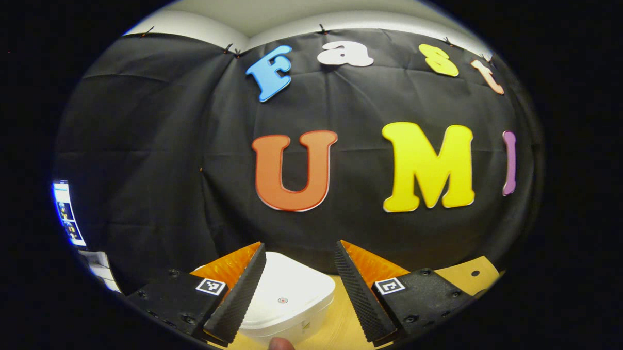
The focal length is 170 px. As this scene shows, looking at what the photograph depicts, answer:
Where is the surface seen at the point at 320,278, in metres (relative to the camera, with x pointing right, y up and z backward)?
(0.018, -0.216, -0.248)

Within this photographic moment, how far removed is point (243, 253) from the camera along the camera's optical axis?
0.376 feet

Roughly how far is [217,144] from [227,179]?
0.180 m

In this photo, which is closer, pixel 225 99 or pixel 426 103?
pixel 426 103

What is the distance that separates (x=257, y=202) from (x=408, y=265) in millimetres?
609

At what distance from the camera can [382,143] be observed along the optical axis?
467 mm

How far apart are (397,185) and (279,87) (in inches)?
23.76

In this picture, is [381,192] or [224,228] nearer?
[381,192]

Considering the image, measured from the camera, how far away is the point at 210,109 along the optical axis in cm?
62.9

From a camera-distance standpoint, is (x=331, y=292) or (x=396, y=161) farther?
(x=396, y=161)

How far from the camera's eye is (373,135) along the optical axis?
18.74 inches

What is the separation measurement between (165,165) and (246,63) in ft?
2.331

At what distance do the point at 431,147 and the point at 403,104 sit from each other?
186 mm

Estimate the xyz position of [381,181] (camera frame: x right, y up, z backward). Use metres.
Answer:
(0.211, -0.022, -0.463)

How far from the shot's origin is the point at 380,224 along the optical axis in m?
0.458

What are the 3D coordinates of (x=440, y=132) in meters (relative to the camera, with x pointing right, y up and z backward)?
(0.417, 0.158, -0.397)

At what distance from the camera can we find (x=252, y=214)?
584 millimetres

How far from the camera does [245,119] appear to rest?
61.8 centimetres

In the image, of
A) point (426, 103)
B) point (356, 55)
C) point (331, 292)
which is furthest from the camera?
point (356, 55)

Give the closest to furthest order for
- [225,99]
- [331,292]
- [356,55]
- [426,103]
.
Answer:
1. [331,292]
2. [426,103]
3. [356,55]
4. [225,99]

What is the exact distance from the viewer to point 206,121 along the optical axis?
24.39 inches

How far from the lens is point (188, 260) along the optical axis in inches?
19.11

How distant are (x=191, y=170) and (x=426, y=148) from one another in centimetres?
88.6
